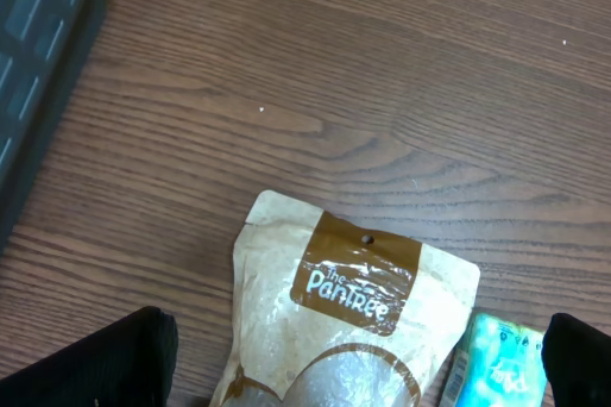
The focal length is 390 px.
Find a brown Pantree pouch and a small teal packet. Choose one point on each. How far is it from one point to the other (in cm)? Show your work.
Brown Pantree pouch: at (353, 298), depth ≈ 22.9 cm
Small teal packet: at (496, 379), depth ≈ 22.9 cm
Offset in the image plane ≈ 9.8 cm
Depth offset = 22.9 − 22.9 = 0.0 cm
Total distance = √(offset in the image plane² + depth offset²) = √(9.8² + 0.0²) = 9.8 cm
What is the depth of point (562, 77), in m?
0.297
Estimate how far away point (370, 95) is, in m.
0.279
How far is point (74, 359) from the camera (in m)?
0.066
